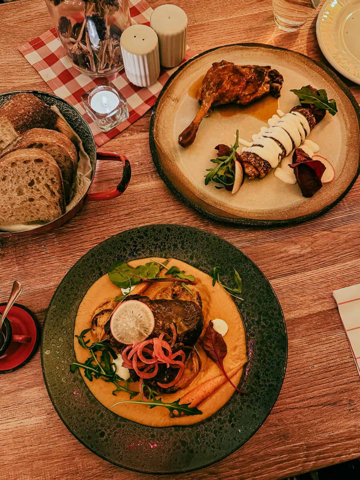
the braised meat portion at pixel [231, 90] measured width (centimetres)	6.3
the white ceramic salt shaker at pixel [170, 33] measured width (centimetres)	3.7
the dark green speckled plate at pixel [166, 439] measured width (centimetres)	26.8
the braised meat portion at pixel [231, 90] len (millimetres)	148
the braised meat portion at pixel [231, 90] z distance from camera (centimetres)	60.3
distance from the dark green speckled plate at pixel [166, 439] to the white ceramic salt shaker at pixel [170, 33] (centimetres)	47.9
